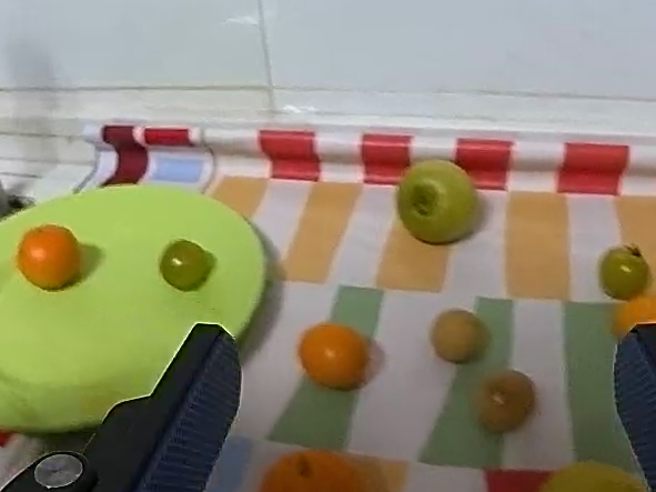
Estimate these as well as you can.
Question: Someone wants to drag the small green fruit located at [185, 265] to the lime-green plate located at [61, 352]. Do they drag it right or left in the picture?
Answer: left

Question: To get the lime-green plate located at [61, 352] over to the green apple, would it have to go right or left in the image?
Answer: right

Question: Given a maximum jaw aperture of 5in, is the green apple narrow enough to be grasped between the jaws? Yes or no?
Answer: yes

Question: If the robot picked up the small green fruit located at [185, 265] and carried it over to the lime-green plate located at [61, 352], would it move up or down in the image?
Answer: down

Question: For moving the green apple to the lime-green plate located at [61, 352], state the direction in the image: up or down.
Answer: down

